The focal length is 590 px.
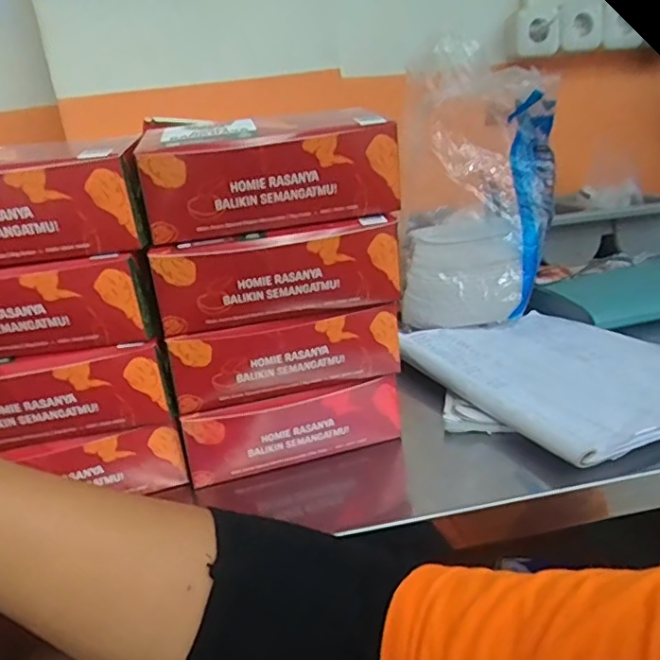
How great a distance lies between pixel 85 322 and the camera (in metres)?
0.389

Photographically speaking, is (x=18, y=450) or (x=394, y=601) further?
(x=18, y=450)

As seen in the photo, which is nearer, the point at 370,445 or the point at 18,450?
the point at 18,450

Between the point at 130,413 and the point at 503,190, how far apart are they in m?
0.463

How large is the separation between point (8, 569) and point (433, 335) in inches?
18.68

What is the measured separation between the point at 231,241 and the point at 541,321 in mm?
421

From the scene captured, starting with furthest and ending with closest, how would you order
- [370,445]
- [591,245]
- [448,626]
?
[591,245]
[370,445]
[448,626]

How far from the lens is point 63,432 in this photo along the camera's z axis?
0.412 meters

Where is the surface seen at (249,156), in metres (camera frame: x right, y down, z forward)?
(-0.050, -0.107, 0.363)

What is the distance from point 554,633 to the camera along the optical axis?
260 millimetres

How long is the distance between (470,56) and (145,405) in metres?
0.551

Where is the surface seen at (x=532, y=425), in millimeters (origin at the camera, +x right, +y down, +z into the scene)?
(155, 73, 450)

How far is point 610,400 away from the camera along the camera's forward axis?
0.472m

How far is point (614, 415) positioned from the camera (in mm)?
446

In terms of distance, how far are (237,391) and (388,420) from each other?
12.7 cm

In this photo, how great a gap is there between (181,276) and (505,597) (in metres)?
0.270

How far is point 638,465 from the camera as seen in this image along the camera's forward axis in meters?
0.418

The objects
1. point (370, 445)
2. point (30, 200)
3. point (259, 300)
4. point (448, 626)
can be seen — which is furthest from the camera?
point (370, 445)

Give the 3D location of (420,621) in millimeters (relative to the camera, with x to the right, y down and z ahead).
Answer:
(44, 144, 289)

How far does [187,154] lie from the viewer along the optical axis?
1.188 ft

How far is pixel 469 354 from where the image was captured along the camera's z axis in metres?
0.603

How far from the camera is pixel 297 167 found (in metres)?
0.380

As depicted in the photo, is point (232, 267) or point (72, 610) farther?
point (232, 267)
